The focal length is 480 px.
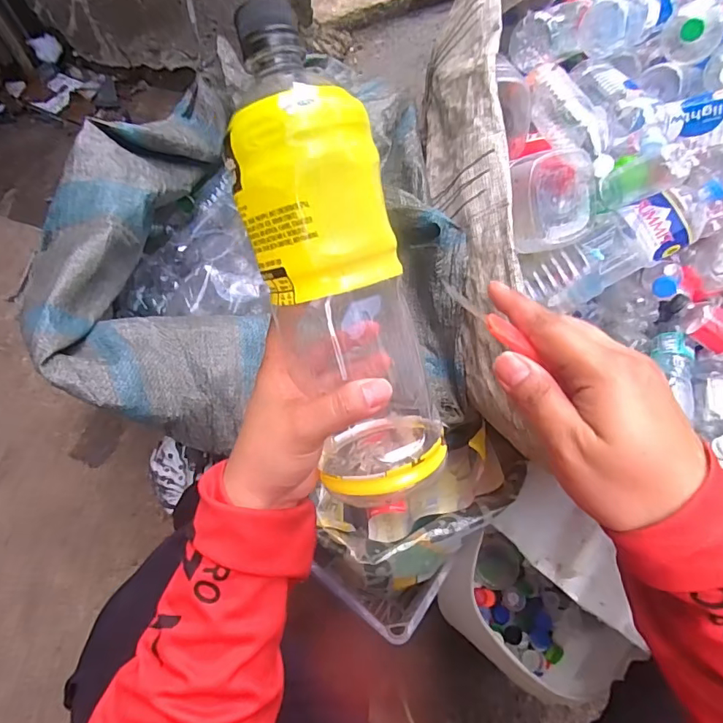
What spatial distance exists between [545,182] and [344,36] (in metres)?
1.419

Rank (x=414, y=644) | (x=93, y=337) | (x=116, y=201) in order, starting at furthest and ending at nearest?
(x=414, y=644), (x=116, y=201), (x=93, y=337)

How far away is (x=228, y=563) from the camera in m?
0.253

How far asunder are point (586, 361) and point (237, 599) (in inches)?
8.43

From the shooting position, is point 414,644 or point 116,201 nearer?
point 116,201

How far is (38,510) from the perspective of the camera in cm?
77.7

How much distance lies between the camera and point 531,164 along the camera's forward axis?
637mm

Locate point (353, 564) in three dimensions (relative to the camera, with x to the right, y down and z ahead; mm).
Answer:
(-9, 240, 562)

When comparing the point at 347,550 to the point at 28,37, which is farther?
the point at 28,37

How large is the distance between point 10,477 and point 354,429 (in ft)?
2.552

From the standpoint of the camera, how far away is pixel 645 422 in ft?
0.652

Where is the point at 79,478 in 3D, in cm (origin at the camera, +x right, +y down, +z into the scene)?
(-48.0, 20.0, 80.2)

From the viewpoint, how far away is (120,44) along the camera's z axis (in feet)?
4.835

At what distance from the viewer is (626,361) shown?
0.689ft

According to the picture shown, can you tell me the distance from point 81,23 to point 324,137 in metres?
1.729

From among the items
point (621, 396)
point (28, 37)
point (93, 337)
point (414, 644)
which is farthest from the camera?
point (28, 37)

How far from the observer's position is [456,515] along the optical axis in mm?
585

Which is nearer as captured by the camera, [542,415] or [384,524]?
[542,415]

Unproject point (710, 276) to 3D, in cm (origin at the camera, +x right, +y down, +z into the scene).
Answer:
(53.5, -13.0, 74.1)

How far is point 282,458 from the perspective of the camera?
251mm

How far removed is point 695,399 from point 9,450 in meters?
1.134

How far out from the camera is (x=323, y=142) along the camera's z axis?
9.13 inches

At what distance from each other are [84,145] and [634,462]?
0.649m
